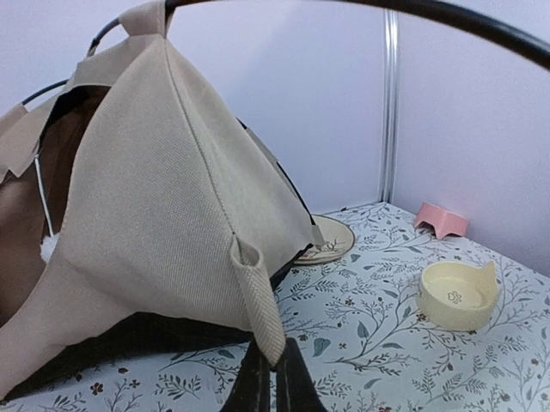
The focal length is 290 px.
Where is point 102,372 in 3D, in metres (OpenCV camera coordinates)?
(-0.195, 0.195, 0.259)

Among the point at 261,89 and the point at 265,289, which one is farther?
the point at 261,89

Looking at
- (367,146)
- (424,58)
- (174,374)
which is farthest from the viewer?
(367,146)

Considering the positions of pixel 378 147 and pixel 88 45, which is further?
pixel 378 147

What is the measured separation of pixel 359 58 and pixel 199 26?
0.406 meters

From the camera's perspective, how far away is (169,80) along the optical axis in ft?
0.337

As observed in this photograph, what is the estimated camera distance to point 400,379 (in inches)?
10.02

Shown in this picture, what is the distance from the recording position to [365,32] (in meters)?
0.654

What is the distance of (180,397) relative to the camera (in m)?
0.243

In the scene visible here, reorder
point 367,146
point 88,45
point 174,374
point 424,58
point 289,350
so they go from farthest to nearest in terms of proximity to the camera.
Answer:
point 367,146 → point 424,58 → point 88,45 → point 174,374 → point 289,350

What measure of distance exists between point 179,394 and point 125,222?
239mm

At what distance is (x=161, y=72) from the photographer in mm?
103

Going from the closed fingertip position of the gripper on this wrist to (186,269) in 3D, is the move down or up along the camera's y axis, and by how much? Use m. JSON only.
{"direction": "up", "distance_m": 0.027}

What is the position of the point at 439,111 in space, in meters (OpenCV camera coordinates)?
(0.409, -0.222, 0.614)

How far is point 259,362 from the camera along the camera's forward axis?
7.6 cm

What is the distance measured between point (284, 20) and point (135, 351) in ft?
2.196

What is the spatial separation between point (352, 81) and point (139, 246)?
2.317ft

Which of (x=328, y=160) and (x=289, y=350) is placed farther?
(x=328, y=160)

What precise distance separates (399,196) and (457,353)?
0.577 m

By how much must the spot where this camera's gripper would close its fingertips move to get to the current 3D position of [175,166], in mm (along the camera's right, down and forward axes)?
(-35, -65, 8)

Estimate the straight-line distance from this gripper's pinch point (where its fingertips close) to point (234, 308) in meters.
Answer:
0.021

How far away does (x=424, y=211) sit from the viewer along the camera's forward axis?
0.606 m

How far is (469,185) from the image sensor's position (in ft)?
1.876

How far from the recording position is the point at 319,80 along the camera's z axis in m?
0.640

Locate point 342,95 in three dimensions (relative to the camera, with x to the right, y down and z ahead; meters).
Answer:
(0.174, -0.263, 0.679)

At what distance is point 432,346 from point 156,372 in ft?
1.070

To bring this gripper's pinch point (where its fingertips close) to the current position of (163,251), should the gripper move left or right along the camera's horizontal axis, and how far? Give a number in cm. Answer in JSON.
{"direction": "left", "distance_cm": 4.1}
